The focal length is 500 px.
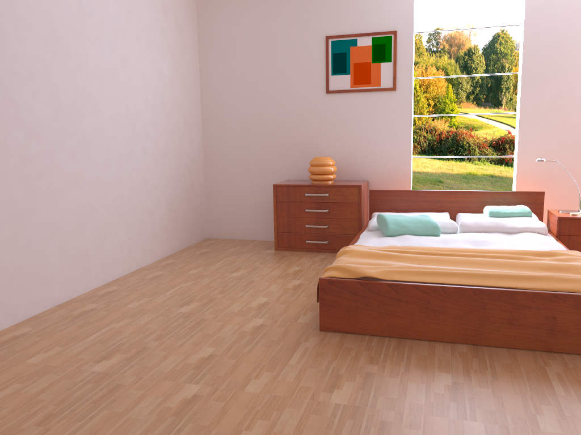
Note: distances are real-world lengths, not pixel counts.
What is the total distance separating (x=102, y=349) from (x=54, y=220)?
3.51ft

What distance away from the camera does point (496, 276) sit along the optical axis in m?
2.55

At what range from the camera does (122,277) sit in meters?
3.88

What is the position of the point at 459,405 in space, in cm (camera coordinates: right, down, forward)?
(66, 73, 196)

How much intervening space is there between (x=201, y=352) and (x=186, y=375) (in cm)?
25

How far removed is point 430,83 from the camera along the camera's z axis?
639cm

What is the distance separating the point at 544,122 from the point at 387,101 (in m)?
1.33

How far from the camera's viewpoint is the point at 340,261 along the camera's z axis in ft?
9.71

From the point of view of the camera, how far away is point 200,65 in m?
5.04

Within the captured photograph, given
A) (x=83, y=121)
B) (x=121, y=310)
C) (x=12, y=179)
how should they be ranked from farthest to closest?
(x=83, y=121), (x=121, y=310), (x=12, y=179)

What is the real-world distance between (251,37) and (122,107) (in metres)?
1.61

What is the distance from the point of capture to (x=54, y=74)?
125 inches

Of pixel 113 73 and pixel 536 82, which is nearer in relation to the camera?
pixel 113 73

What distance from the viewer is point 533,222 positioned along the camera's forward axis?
3.68m

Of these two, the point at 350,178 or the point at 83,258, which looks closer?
the point at 83,258

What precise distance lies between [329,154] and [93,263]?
7.72 ft

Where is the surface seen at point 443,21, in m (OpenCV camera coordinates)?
(1.90, -2.44, 6.24)

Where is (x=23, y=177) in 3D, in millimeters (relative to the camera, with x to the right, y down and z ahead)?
(-1570, -239, 2960)

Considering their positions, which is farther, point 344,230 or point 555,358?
point 344,230

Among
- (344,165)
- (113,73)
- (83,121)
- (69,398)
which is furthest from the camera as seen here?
(344,165)

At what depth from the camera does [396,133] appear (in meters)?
4.61

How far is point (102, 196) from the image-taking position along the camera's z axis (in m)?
3.66

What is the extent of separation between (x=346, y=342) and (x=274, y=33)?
3.29 m
